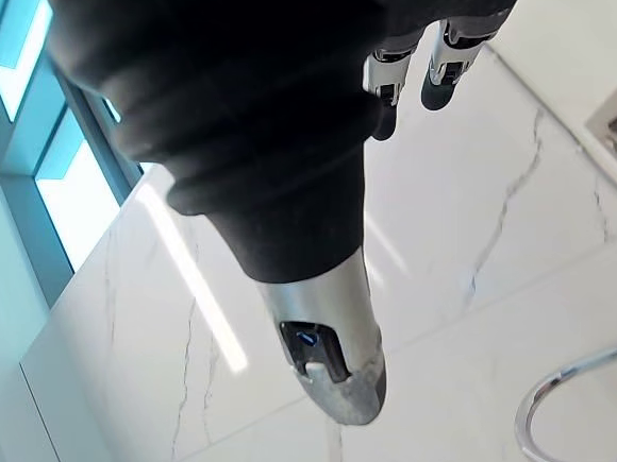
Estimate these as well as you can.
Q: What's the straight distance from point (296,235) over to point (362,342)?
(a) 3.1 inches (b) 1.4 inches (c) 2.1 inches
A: (b)
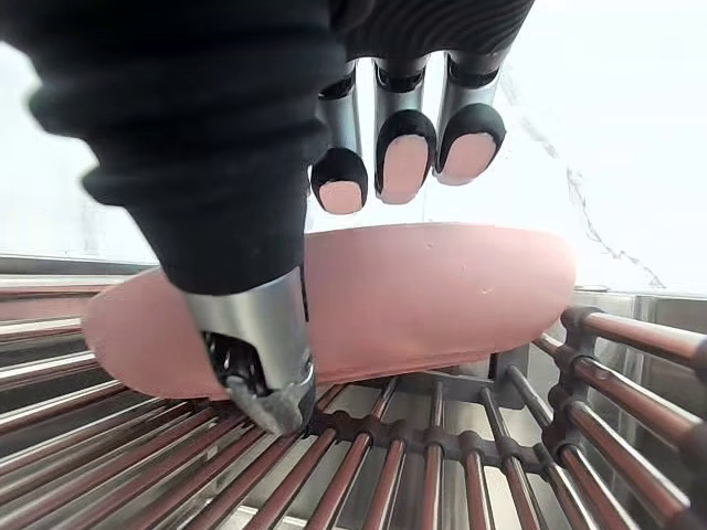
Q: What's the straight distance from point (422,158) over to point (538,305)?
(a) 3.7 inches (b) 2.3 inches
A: (b)
